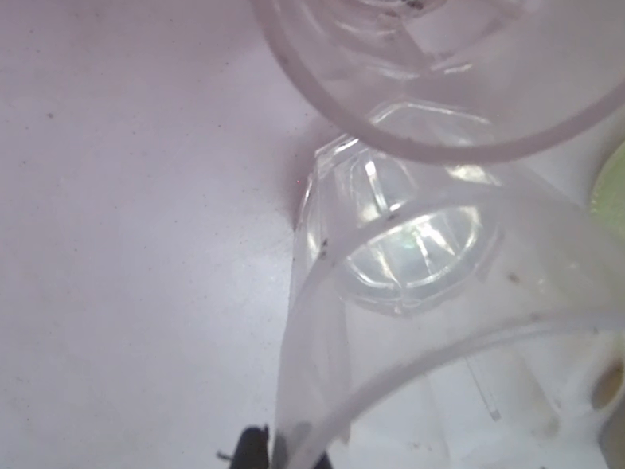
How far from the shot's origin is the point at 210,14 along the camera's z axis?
5.17 inches

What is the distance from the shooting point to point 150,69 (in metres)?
0.136

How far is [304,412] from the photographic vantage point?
8.8 cm

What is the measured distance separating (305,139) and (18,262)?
9.5cm

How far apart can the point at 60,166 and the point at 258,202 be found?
0.190 ft

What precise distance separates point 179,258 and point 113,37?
0.065 metres

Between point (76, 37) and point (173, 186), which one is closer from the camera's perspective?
point (76, 37)

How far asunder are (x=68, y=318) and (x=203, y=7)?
10.3 centimetres

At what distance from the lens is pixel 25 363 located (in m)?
0.179

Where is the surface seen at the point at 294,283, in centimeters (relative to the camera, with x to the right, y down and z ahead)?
(-0.6, 1.3, 17.0)

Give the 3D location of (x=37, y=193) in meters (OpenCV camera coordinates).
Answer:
(-0.080, -0.012, 0.150)

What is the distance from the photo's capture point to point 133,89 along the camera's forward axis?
0.454 feet

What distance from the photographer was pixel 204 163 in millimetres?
151

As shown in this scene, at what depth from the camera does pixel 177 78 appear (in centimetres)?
13.8

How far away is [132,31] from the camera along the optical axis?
13.1 centimetres

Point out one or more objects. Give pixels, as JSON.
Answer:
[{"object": "clear faceted tumbler", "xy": [542, 436]}]
